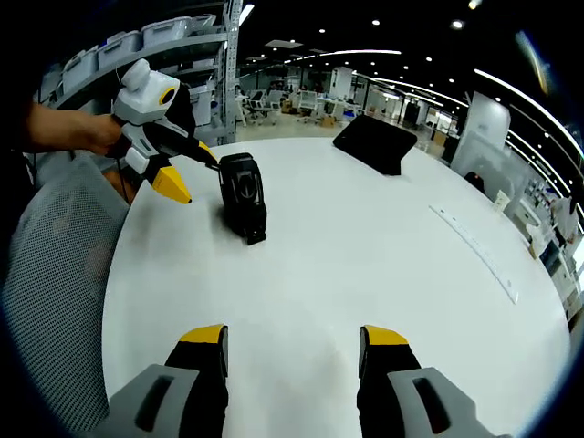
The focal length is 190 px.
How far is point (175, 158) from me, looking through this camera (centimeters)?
44
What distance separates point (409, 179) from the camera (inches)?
17
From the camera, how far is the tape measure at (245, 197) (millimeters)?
210
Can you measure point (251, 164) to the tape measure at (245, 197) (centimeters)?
4
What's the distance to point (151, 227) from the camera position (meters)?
0.23
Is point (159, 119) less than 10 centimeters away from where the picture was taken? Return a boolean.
false
